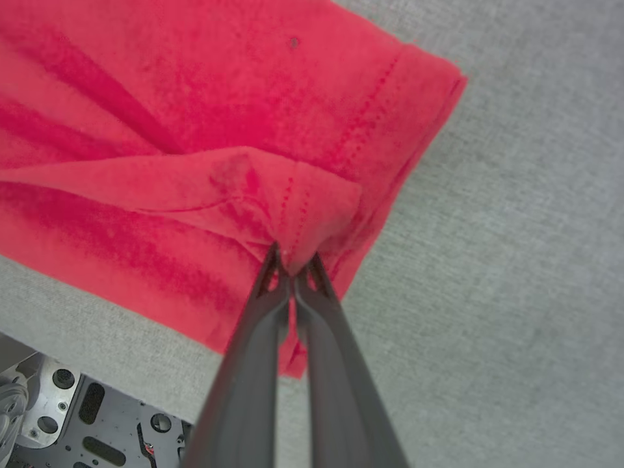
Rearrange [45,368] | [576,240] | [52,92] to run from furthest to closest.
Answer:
[45,368], [576,240], [52,92]

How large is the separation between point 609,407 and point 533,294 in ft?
0.22

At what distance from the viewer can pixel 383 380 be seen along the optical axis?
0.436 feet

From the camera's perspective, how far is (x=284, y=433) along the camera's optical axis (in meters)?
0.14

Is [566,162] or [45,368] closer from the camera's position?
[566,162]

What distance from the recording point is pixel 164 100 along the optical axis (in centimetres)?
10.2

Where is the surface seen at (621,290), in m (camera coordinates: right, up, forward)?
(0.115, -0.021, 0.123)

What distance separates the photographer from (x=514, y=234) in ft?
0.39

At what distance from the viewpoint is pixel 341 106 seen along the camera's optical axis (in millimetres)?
101

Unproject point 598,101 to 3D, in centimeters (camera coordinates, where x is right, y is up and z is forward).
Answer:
(9.6, 4.5, 11.0)

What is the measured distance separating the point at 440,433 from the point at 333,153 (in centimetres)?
12.7

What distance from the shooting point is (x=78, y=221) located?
0.371 ft

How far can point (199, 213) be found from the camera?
0.347 feet

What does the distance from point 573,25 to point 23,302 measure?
24.0cm

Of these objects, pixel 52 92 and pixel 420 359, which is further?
pixel 420 359

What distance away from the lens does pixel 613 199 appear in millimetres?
116

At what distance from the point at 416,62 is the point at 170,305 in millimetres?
119

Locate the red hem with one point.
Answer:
(289,194)
